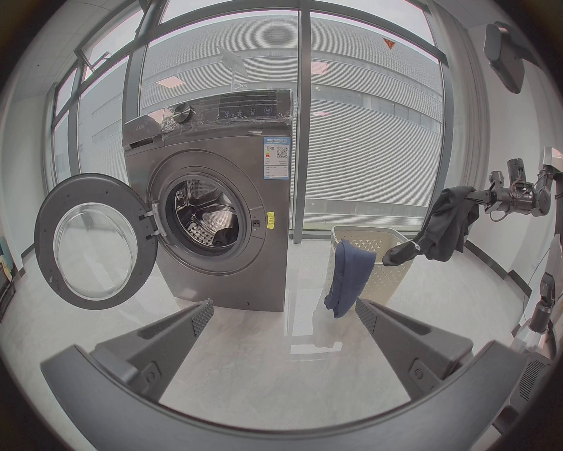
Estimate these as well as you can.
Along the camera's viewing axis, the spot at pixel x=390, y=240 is 70.5 cm out.
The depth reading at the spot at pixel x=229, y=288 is 58.4 cm.
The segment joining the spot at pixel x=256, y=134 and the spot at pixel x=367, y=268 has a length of 53.4 cm.
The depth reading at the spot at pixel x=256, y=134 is 34.4 cm.
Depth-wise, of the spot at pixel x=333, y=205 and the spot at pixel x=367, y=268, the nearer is the spot at pixel x=367, y=268.
